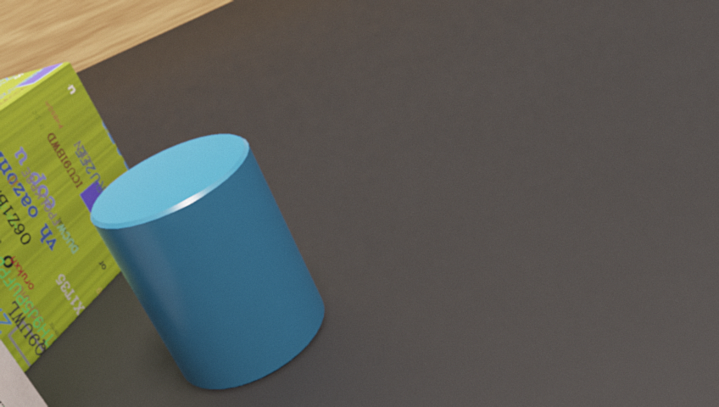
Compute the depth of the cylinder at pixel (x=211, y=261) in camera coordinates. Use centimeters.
27.0 cm

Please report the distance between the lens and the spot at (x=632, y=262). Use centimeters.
27.3 cm

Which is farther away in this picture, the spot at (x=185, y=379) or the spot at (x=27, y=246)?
the spot at (x=27, y=246)

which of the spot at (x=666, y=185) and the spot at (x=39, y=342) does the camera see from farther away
the spot at (x=39, y=342)

